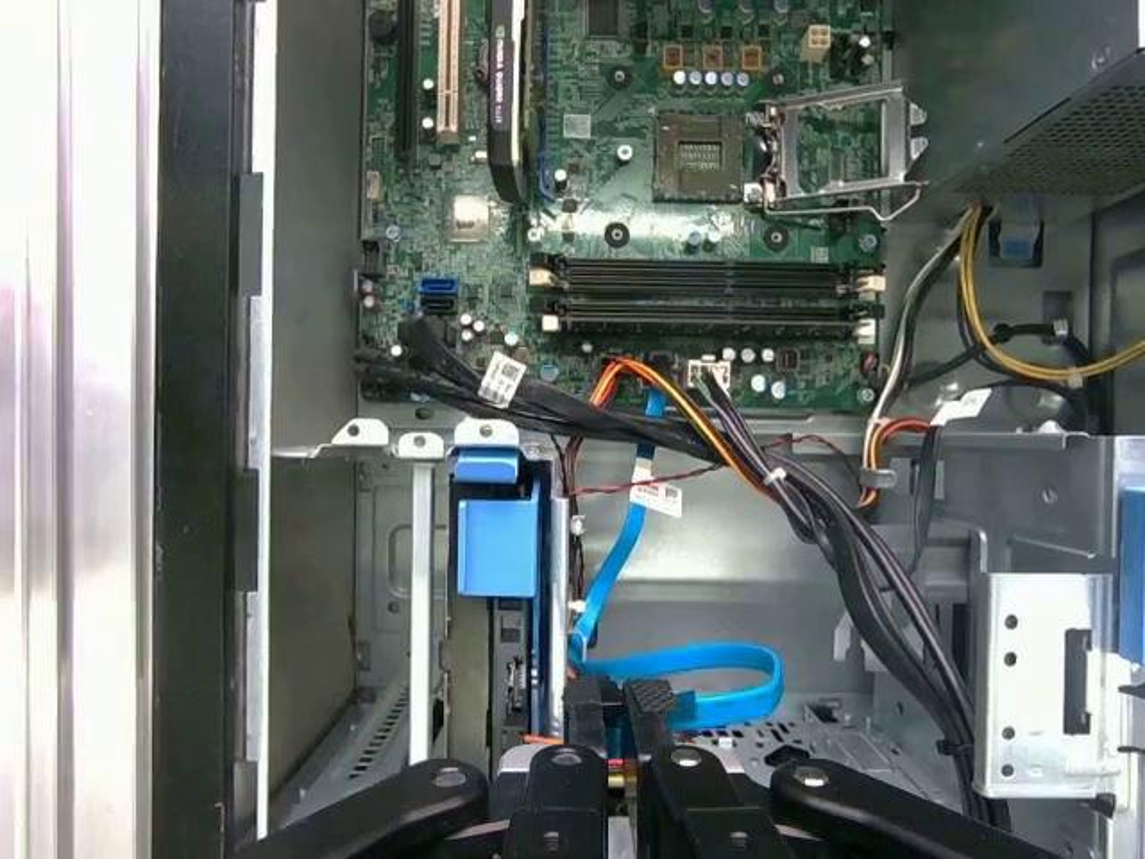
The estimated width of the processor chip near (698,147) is 4.1 cm.
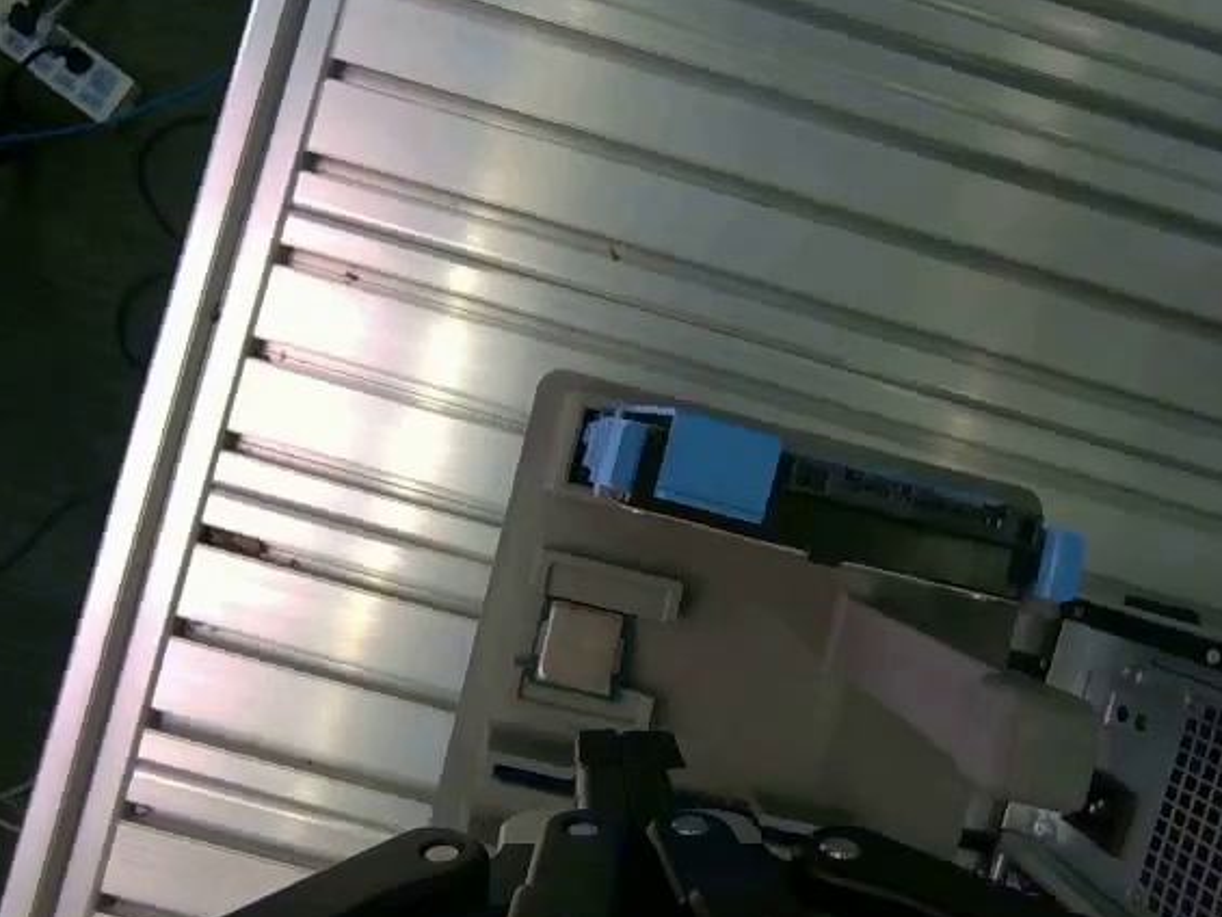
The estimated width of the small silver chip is 3.3 cm.
